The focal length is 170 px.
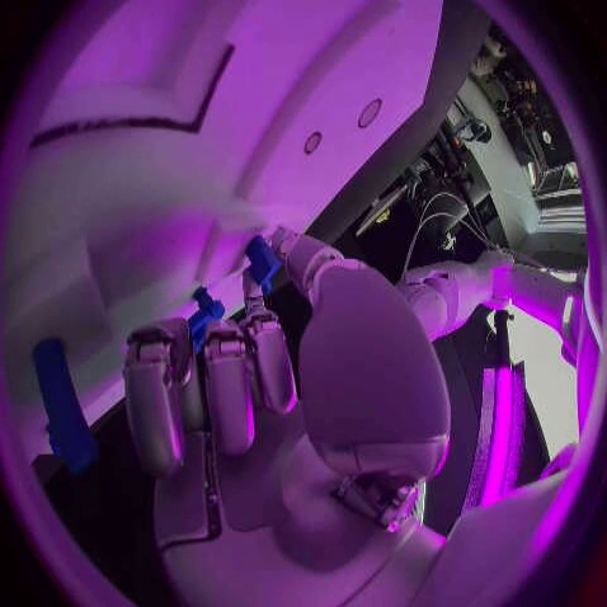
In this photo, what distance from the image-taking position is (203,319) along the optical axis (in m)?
0.161

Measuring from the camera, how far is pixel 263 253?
12.0 centimetres

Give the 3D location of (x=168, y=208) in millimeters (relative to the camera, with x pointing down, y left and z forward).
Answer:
(-32, 56, 54)

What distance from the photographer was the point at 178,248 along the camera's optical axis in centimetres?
7.6

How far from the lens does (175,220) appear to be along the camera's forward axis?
0.061m

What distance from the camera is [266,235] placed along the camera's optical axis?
145mm

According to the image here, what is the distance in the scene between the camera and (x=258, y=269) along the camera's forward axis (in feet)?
0.404

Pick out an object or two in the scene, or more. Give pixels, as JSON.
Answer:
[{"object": "blue bar", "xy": [60, 405]}, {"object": "board", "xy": [253, 113]}]

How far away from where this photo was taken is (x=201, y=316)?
0.160 metres

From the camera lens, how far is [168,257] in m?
0.073
